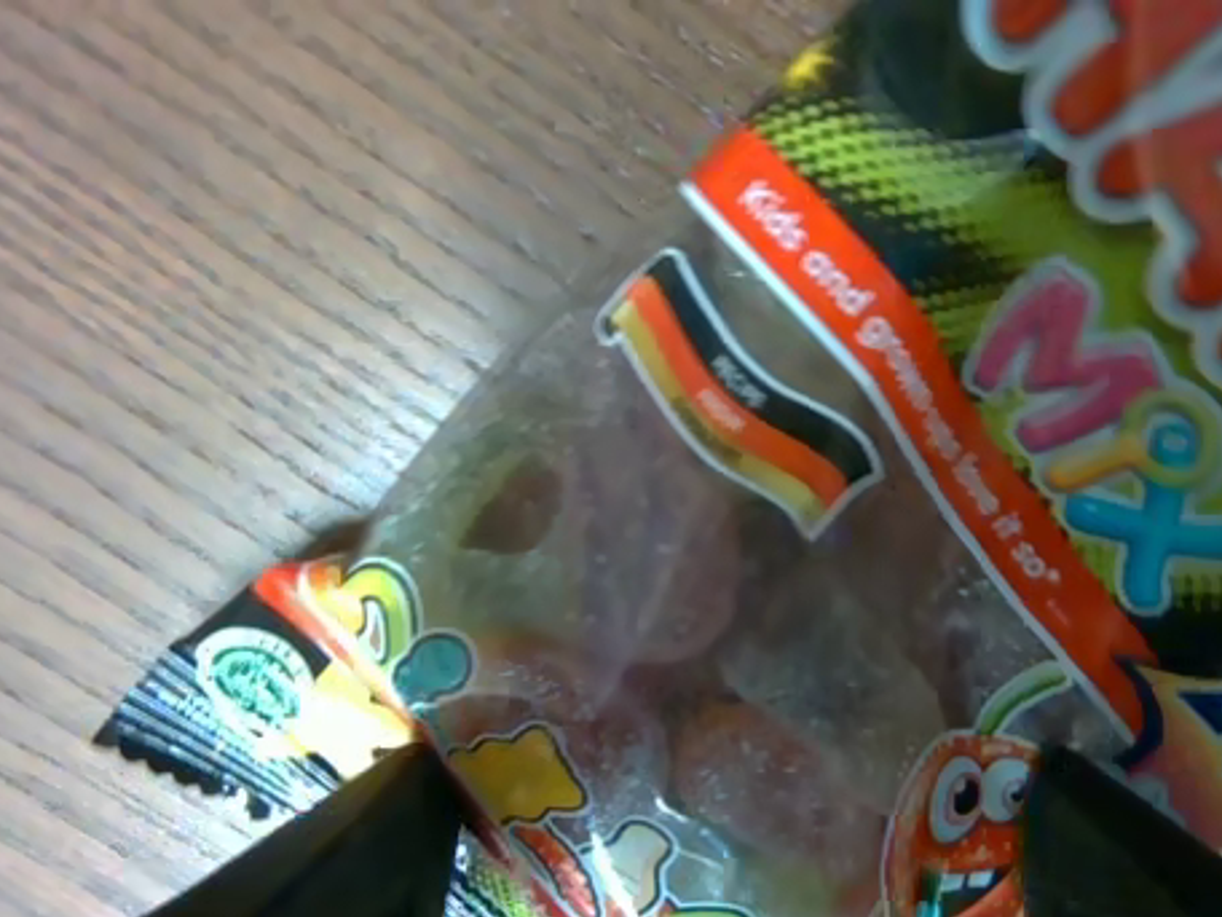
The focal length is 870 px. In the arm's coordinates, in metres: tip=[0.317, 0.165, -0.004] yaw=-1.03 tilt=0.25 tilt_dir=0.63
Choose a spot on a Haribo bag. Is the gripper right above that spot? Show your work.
Haribo bag: pixel (826, 540)
Where the gripper would land: (722, 791)
Error right in the picture ≈ 0.010 m
Error up in the picture ≈ 0.030 m
Picture right, in the arm's axes = (cos(yaw), sin(yaw)) = (cos(-1.03), sin(-1.03)) = (0.515, -0.857)
Picture up, in the arm's axes = (-sin(yaw), cos(yaw)) = (0.857, 0.515)
Move = error right × picture right + error up × picture up = 0.010 × (0.515, -0.857) + 0.030 × (0.857, 0.515) = (0.031, 0.007) m
New position = tip + move = (0.317, 0.165) + (0.031, 0.007) = (0.348, 0.172) m
Distance to move = √(0.031² + 0.007²) = 0.032 m
Lined up (within 0.02 m)? 0.032 ≥ 0.02, so no
